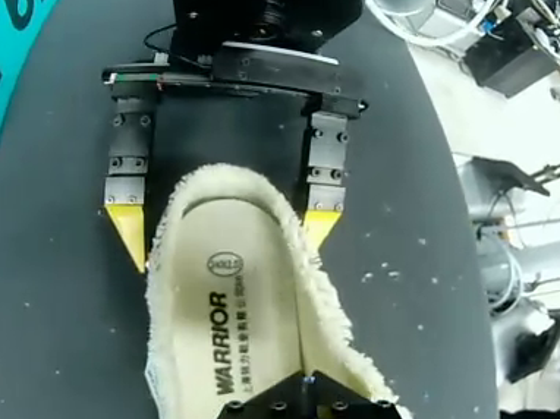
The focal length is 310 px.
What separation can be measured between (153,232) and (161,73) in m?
0.09

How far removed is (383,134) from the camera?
24.7 cm

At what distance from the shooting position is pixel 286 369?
0.13 metres

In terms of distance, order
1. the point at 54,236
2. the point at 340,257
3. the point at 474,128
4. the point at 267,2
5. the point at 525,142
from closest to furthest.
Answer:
1. the point at 267,2
2. the point at 54,236
3. the point at 340,257
4. the point at 474,128
5. the point at 525,142

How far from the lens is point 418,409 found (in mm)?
176

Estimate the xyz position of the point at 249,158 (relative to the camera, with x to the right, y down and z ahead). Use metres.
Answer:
(-0.020, -0.034, 0.202)

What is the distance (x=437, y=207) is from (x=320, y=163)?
0.462 ft

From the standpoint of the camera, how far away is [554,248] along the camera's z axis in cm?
63.7

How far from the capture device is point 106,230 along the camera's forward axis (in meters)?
0.16

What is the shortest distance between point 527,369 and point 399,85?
943mm

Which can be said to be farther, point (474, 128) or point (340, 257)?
point (474, 128)

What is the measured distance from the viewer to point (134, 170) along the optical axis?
0.13 metres

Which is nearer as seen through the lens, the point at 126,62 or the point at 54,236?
the point at 54,236

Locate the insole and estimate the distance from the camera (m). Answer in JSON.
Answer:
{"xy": [232, 330], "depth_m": 0.133}

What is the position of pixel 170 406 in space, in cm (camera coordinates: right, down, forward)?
(-4.8, 8.0, 10.5)

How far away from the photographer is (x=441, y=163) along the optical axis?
261 millimetres

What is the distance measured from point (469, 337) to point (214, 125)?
262 millimetres

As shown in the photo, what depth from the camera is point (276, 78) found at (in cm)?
13.7
